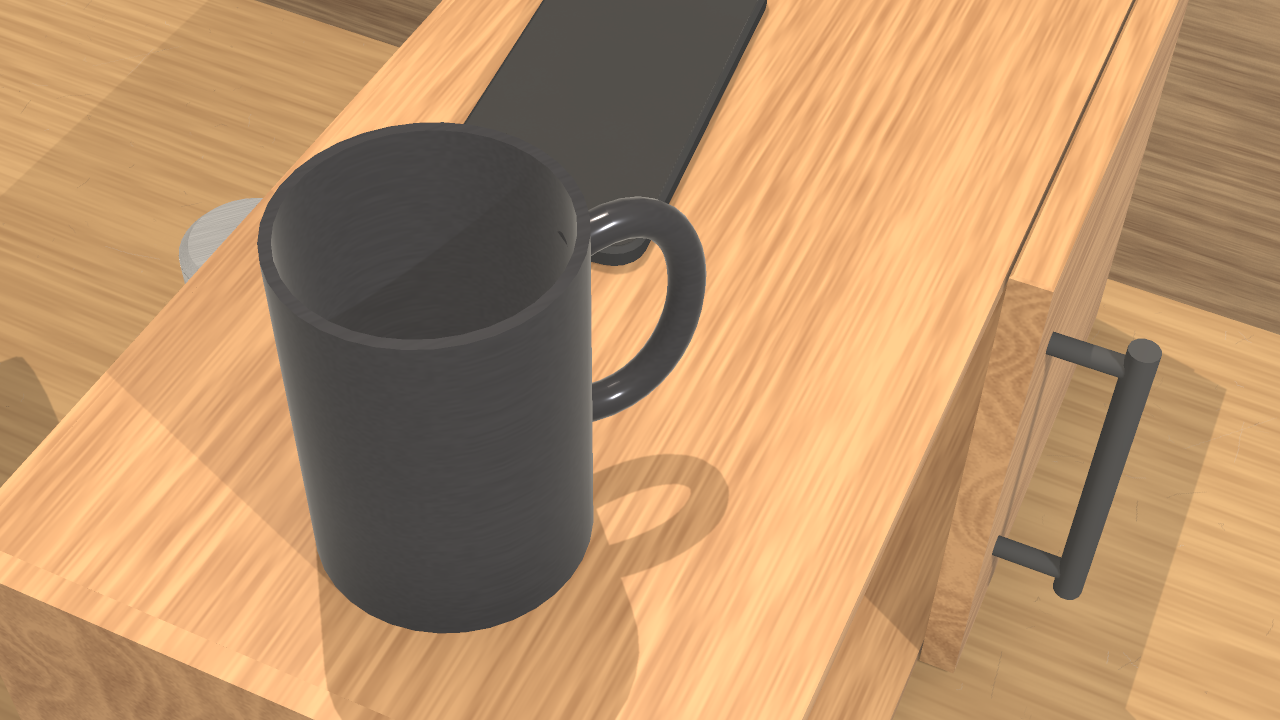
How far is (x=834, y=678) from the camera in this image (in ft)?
2.24

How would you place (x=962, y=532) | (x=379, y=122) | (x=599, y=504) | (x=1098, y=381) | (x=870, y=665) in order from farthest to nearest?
(x=1098, y=381), (x=870, y=665), (x=962, y=532), (x=379, y=122), (x=599, y=504)

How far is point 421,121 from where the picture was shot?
585 mm

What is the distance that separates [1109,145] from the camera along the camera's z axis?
58.1cm

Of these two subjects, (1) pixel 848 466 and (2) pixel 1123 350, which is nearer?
(1) pixel 848 466

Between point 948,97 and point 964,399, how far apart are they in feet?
0.71

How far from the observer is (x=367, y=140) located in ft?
1.37

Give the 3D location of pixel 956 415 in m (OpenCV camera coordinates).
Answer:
(0.138, 0.024, 0.774)

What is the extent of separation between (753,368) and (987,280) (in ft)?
0.27

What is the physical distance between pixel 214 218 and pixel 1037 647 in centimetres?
36.1

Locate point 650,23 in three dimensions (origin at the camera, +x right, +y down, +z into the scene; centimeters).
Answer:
(0.4, -11.6, 60.9)

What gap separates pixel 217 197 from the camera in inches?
34.46

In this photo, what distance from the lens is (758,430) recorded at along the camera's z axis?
49.6 cm

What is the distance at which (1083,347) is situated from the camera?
584 mm

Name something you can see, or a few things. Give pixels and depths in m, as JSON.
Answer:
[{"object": "mug", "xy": [470, 419], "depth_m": 0.390}]

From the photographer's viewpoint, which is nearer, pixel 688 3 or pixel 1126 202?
pixel 688 3

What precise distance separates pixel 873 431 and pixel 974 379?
0.998 ft

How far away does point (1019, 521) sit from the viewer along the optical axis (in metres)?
0.74
